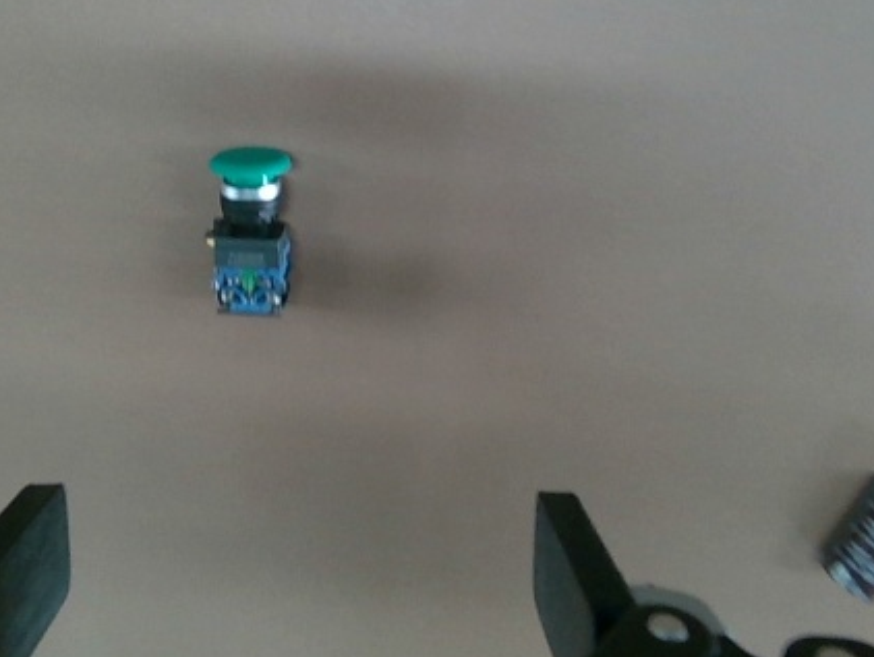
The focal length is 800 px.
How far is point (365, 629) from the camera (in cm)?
47.9
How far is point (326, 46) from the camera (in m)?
0.385
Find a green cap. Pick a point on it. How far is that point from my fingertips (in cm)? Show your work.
Where the fingertips would meet: at (308, 510), depth ≈ 16.4 cm
Green cap: at (247, 164), depth ≈ 37.6 cm
Forward = object depth - fingertip depth = 37.6 - 16.4 = 21.2 cm
Right of the fingertips ≈ -4.2 cm
Down from the fingertips ≈ -8.5 cm
Straight-line distance = √(forward² + right² + down²) = √(21.2² + (-4.2)² + (-8.5)²) = 23.2 cm
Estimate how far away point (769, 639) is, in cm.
46.9
